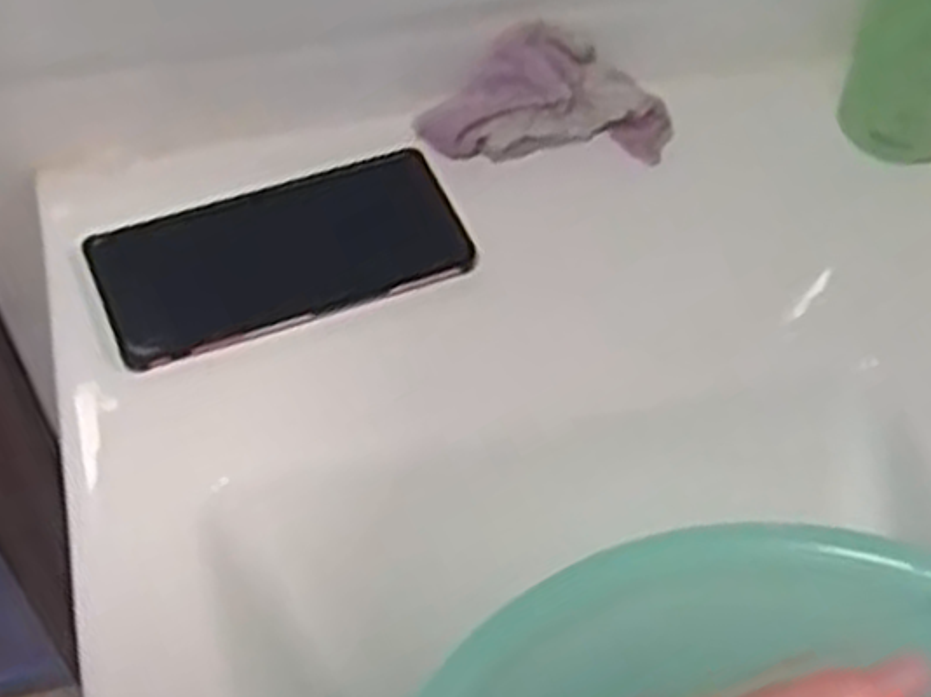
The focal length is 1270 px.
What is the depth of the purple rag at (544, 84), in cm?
64.3
